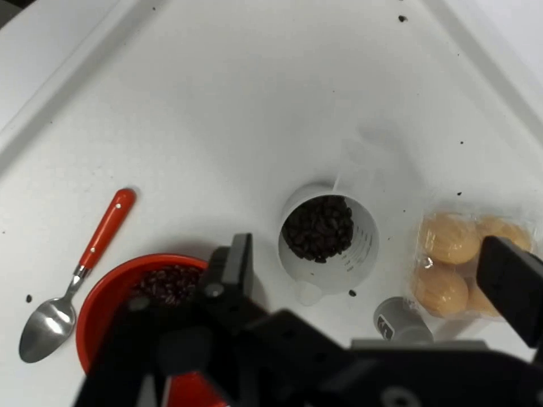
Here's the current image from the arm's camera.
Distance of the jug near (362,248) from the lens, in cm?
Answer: 39.4 cm
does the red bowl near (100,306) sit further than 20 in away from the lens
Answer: no
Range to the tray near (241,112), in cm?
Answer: 38.8 cm
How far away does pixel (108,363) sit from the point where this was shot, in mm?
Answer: 88 mm
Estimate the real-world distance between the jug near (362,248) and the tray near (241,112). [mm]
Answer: 172 mm
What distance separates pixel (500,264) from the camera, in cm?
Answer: 14.2 cm
